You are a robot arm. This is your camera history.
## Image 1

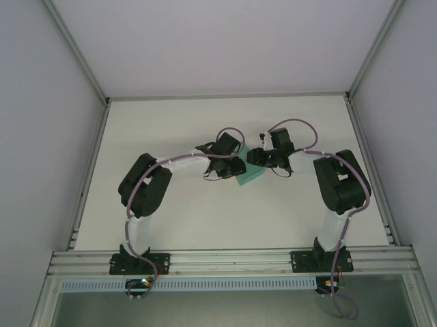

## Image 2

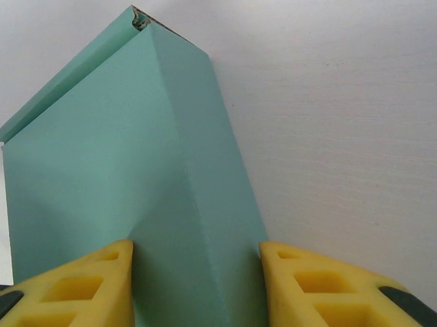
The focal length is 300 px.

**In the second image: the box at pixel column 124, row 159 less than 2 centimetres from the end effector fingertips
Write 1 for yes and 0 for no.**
0

